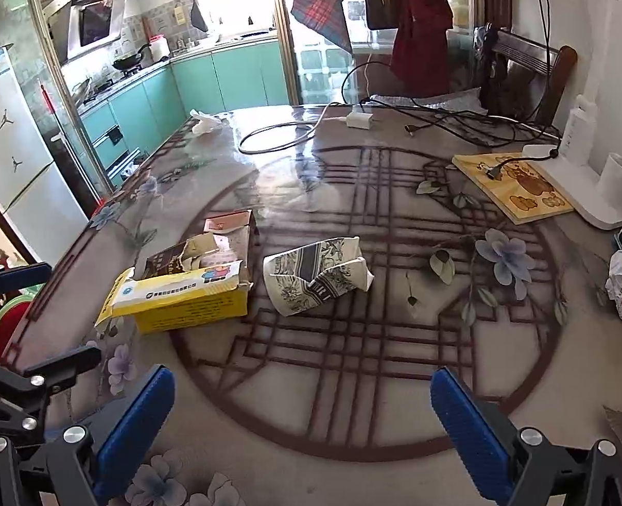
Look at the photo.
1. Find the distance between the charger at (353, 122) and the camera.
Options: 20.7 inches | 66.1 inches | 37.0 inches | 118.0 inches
20.7 inches
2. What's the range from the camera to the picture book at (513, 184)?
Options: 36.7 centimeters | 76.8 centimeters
36.7 centimeters
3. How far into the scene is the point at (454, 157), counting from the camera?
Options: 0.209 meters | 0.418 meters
0.418 meters
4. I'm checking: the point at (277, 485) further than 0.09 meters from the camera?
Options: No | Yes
Yes
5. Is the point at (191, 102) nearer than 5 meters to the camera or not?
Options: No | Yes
Yes
